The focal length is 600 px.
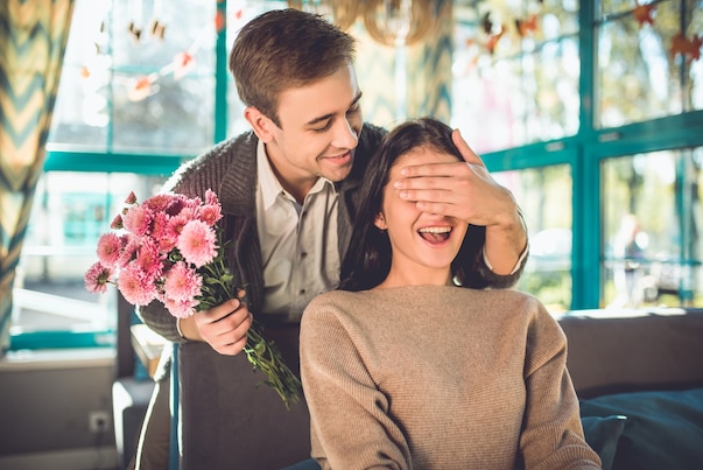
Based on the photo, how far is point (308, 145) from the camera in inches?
59.9

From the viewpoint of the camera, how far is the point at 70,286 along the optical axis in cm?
343

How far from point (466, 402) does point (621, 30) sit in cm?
204

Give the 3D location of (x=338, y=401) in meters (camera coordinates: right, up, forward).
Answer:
(-0.02, -0.32, 1.15)

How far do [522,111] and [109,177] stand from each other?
2.32 meters

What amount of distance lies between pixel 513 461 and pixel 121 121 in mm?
2956

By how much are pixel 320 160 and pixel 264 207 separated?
267mm

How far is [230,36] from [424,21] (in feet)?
3.91

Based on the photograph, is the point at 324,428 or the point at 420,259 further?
the point at 420,259

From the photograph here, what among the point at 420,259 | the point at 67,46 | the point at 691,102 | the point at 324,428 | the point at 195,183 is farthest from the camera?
the point at 67,46

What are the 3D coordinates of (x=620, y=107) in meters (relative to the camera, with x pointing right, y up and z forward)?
(1.16, 0.55, 2.58)

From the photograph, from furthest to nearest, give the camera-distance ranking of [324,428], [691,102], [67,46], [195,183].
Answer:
[67,46], [691,102], [195,183], [324,428]

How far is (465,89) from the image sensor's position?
3741 millimetres

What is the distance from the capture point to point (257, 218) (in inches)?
67.2

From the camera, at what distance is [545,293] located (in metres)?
3.14

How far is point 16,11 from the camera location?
3.06 meters

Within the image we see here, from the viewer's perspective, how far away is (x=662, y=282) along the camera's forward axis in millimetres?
2478

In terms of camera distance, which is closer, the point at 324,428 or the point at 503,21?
the point at 324,428

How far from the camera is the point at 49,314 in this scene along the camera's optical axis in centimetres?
344

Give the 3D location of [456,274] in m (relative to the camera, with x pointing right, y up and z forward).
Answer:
(0.28, -0.11, 1.59)

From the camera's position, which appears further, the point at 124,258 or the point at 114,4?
the point at 114,4

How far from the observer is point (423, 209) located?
1316 mm

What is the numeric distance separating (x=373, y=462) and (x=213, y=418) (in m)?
0.58
